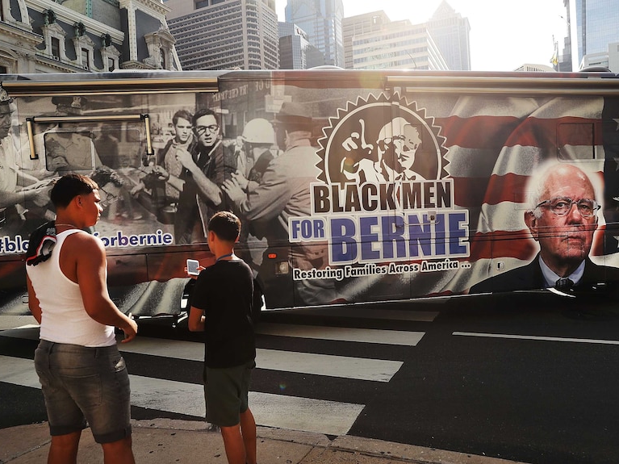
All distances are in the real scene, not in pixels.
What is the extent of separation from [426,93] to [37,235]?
5506 millimetres

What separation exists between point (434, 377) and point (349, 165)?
9.71 feet

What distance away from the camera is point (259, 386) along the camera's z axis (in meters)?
5.02

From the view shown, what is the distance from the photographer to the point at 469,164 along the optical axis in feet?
22.8

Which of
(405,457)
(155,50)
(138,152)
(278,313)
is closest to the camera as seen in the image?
(405,457)

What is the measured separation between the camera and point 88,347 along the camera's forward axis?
251 centimetres

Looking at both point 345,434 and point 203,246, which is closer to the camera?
point 345,434

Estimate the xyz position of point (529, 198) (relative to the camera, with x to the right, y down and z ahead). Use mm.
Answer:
(3158, -488, 7096)

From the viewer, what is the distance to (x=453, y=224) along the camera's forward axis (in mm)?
6900

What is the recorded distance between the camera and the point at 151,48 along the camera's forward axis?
56.6 m

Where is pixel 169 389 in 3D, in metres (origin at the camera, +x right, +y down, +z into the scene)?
(-1.41, 1.58, 5.07)

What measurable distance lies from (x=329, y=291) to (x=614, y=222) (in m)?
4.42

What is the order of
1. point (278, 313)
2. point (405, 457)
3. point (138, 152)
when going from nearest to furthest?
point (405, 457), point (138, 152), point (278, 313)

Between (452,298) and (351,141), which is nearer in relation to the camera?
(351,141)

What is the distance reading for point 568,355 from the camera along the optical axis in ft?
18.1

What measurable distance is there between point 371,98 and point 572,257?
148 inches

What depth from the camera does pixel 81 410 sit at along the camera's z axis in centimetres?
255

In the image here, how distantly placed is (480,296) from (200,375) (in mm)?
5491

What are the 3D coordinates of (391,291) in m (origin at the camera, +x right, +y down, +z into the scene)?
(1.13, 0.82, 6.79)

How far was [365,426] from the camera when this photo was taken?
13.1 ft

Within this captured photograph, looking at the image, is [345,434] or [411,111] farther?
[411,111]

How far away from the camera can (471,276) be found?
22.9ft

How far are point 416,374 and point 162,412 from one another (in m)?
2.51
